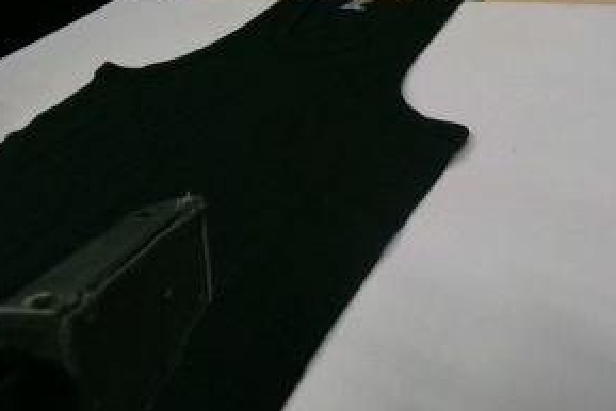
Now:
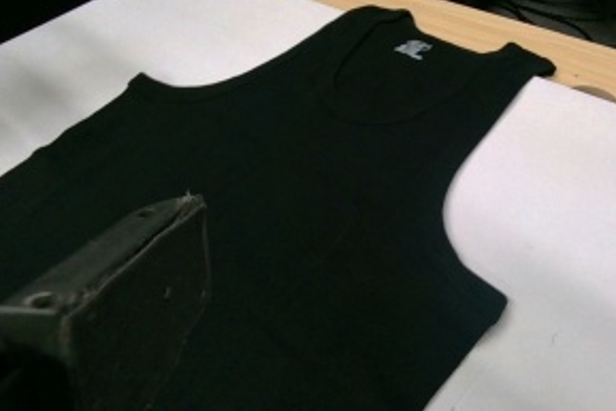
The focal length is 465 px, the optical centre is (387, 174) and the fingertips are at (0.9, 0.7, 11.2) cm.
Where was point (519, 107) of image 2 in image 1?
[455, 20]
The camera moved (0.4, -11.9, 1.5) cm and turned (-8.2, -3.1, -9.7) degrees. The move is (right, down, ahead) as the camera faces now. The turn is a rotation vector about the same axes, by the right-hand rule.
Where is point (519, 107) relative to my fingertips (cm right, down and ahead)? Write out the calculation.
In image 1: (455, 20)
Lens distortion: small
Without the rotation = (455, 20) rotated by (8.2, 3.1, 9.7) degrees = (518, -43)
Disparity in y = -43 - 107 = -150 px
Pixels from centre = -43 - 174 = -217 px
Depth = (focal length × move down - pixels from centre × move ahead) / disparity = (465 × (-11.9) - (-217) × 1.5) / (-150) = (-5533.5 - (-325.5)) / (-150) = -5208 / (-150) = 34.7 cm
Right of the camera = (x - centre x) × depth / focal length = (519 - 387) × 34.7 / 465 = 9.9 cm
Down from the camera = (y - centre y) × depth / focal length = (107 - 174) × 34.7 / 465 = -5.0 cm
From the fingertips = (right, down, depth) - fingertips = (9.9, -5.0, 34.7) - (0.9, 0.7, 11.2) = (9.0, -5.7, 23.5) cm
Is that point where the fingertips would close? no
